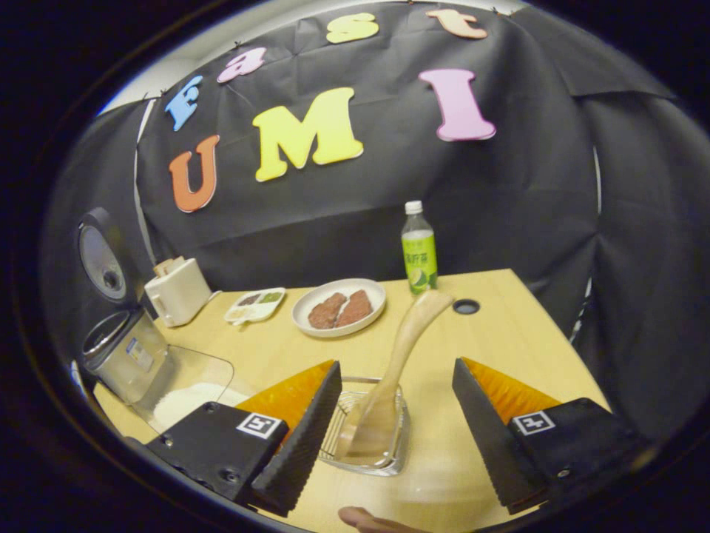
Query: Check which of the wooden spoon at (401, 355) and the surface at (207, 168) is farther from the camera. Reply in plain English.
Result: That's the surface at (207, 168).
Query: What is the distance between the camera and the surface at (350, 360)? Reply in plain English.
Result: Depth: 34.3 centimeters.
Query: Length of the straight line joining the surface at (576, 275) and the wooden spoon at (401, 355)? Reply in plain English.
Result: Straight line: 77.7 centimeters.
